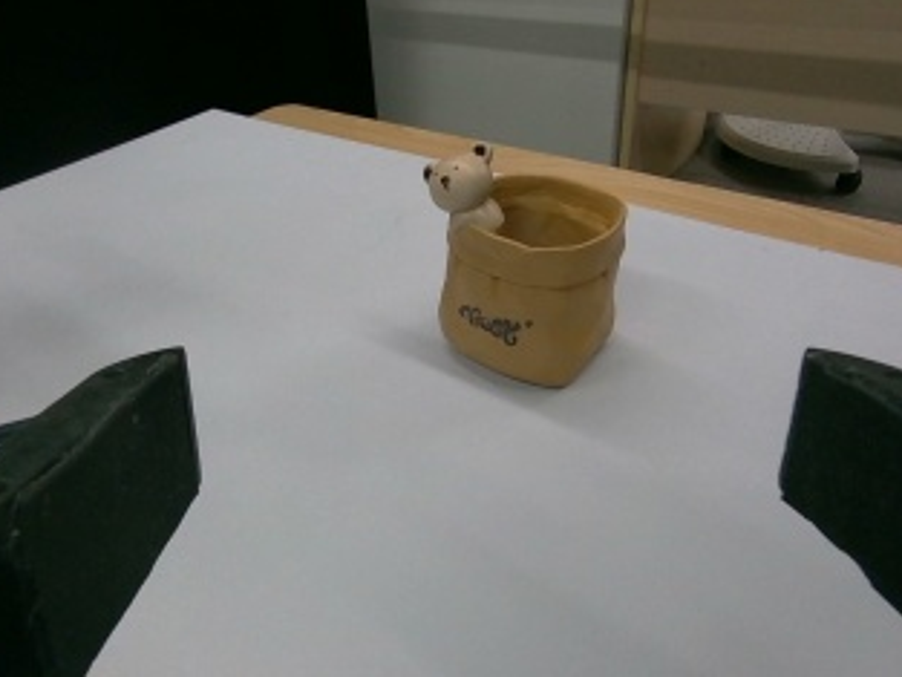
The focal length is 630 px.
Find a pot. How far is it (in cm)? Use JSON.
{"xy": [531, 280], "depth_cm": 25.7}
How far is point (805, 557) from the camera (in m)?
0.214
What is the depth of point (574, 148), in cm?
155.5
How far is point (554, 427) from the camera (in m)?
0.272
